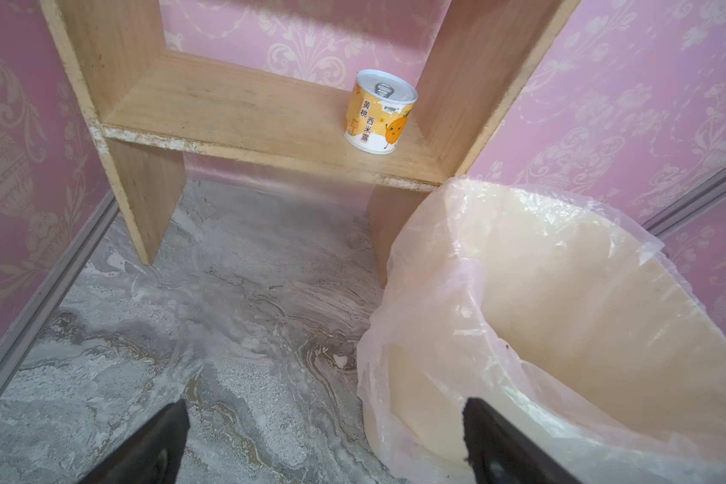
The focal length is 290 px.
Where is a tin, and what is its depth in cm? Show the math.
Location: (384, 97)
Edges: (349, 103), (406, 122)
Apparent size = sqrt((406 - 349)^2 + (122 - 103)^2) = 60 px
Real size: about 6.9 cm
Distance from the camera = focal length * real size / apparent size = 290 * 6.9 / 60 = 33.4 cm
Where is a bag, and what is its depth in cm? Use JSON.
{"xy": [540, 311], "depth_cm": 34.5}
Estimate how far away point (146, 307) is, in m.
0.40
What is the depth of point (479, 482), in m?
0.08
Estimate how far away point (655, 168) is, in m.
0.59
